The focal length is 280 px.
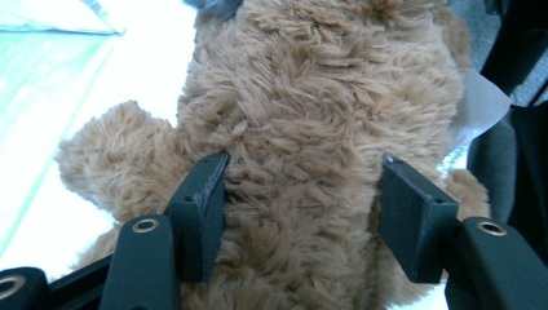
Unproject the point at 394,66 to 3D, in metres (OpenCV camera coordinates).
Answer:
(0.045, -0.033, 0.105)

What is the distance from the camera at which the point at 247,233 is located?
0.091 meters

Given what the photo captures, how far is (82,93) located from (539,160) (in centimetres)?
42.0

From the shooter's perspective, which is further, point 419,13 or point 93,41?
point 93,41

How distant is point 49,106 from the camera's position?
0.800 ft

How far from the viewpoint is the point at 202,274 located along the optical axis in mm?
74

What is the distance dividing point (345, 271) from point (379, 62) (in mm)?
75

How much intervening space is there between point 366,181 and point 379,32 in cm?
5.9

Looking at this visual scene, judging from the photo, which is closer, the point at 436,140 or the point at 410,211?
the point at 410,211

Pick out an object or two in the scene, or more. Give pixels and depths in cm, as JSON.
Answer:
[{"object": "bear", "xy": [310, 96], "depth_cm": 9.7}]

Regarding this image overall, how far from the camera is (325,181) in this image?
9.2cm

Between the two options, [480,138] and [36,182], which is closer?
[36,182]

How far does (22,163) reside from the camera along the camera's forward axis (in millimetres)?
223

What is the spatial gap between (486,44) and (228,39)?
123.1 cm

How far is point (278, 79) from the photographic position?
0.100 m

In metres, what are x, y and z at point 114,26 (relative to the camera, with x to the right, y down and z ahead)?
(-0.152, -0.122, 0.264)

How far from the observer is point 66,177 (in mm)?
113

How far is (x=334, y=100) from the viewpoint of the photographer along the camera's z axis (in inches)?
3.80
